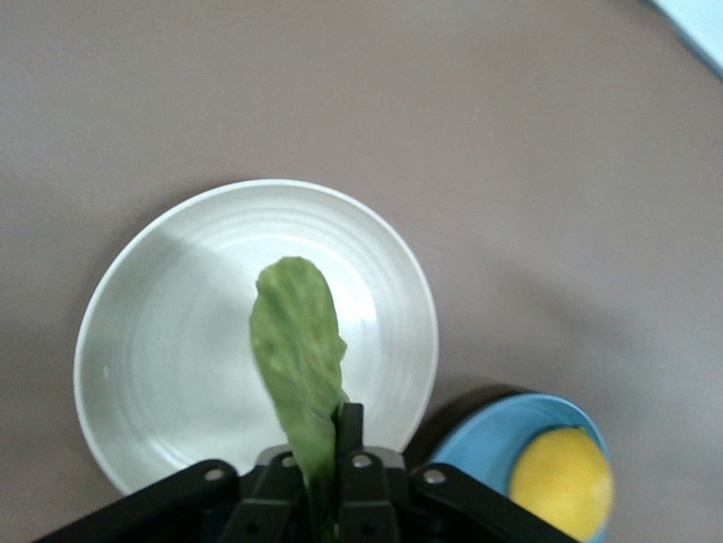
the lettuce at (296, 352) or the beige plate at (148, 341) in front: The lettuce.
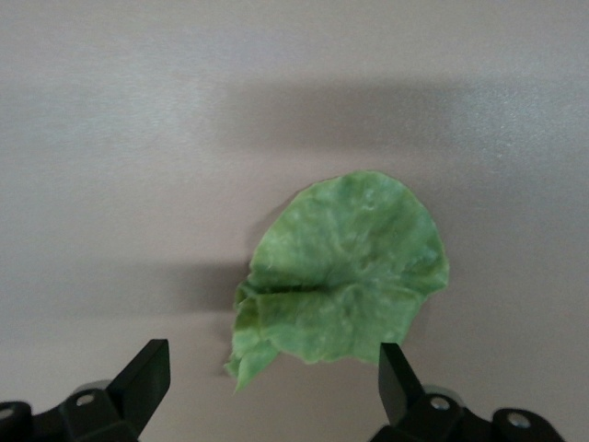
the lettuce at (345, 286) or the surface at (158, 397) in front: The surface at (158, 397).
